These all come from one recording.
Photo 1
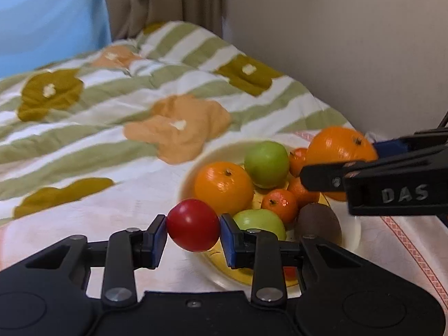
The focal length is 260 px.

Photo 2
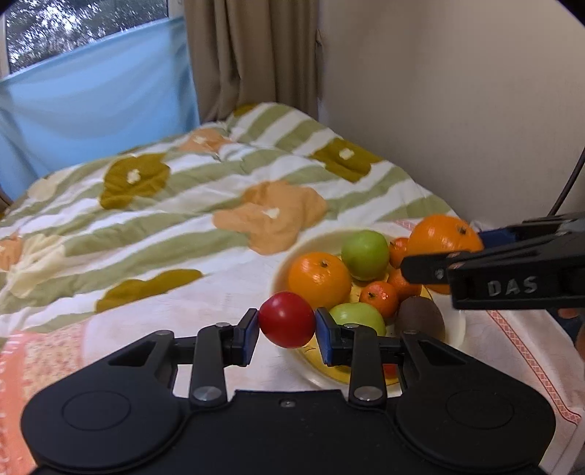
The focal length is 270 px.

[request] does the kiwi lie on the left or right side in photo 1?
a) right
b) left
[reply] a
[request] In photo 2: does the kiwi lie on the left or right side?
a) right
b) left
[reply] a
